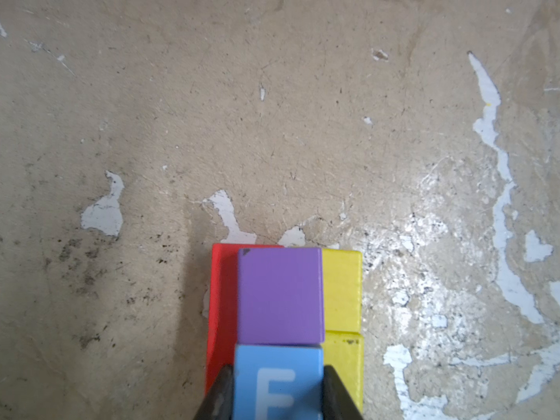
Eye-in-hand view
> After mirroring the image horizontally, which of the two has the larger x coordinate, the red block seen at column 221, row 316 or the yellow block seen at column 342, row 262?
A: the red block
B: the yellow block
A: the red block
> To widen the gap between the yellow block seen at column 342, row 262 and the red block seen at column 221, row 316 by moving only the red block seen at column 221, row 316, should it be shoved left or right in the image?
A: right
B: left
B: left
